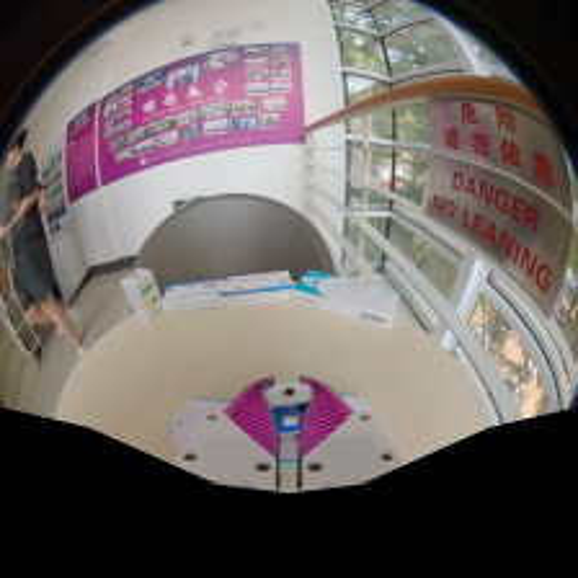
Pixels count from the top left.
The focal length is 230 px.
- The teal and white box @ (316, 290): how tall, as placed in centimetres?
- Its top is 2.5 cm up.
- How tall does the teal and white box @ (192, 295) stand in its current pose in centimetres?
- It's 1.6 cm tall.
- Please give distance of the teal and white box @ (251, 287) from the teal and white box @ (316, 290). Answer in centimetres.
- I'd say 10.5 cm.
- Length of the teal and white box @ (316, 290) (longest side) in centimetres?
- It's about 15.4 cm long.
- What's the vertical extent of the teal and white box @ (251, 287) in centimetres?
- It stands 1.8 cm high.
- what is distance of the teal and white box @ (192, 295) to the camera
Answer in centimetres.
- I'd say 35.4 cm.
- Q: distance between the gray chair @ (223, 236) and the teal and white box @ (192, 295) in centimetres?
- Just about 63.2 cm.
